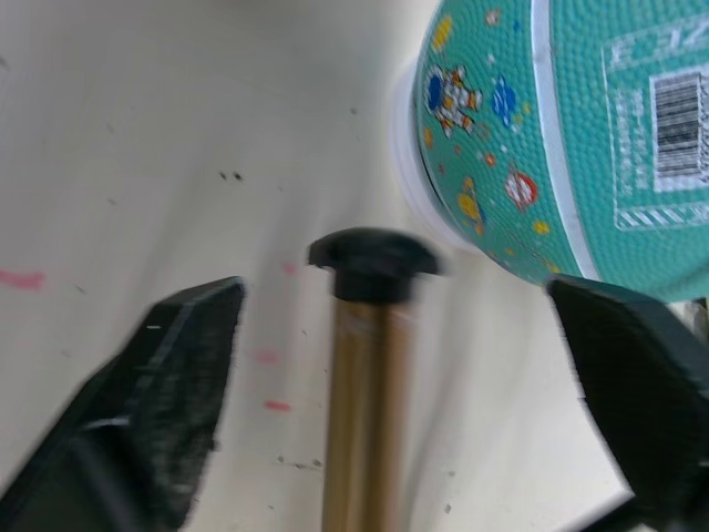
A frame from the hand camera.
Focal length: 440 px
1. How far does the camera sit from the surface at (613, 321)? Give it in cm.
approximately 7.4 centimetres
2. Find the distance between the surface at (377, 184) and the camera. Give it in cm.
approximately 20.7 centimetres
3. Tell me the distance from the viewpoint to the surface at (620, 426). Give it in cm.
approximately 7.3 centimetres
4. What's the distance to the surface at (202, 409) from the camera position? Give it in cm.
approximately 7.5 centimetres
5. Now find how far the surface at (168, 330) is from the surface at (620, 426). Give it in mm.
approximately 77 millimetres
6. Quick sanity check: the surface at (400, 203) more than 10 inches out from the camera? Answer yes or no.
no
